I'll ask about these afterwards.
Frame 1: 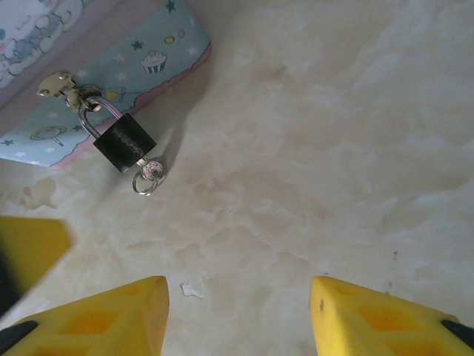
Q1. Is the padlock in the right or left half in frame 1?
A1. left

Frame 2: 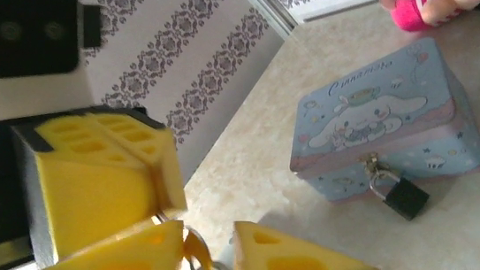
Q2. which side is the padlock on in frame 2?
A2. right

